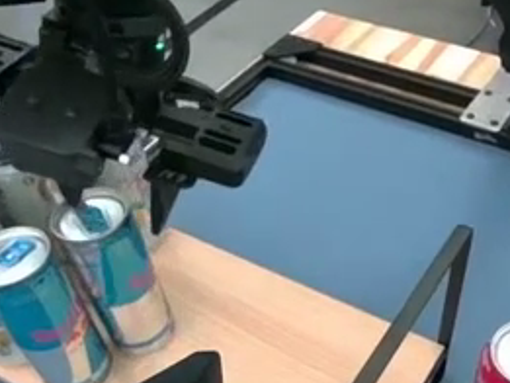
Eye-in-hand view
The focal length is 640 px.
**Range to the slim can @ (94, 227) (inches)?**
17 inches.

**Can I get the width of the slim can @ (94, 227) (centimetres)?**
5 centimetres.

